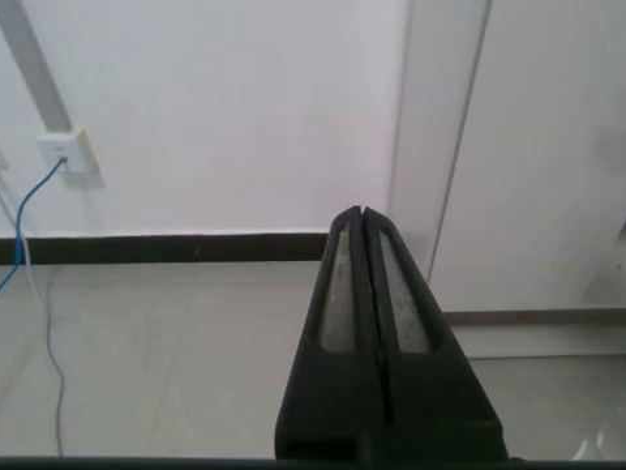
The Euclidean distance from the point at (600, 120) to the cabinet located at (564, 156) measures four centimetres.
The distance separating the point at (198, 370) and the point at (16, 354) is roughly twenty-eight centimetres.
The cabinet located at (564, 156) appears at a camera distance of forty-one centimetres.
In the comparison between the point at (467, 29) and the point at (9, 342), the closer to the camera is the point at (467, 29).
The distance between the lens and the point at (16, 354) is sixty-five centimetres.
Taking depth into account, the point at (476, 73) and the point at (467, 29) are four centimetres apart.
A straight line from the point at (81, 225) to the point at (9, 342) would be twenty-one centimetres long.
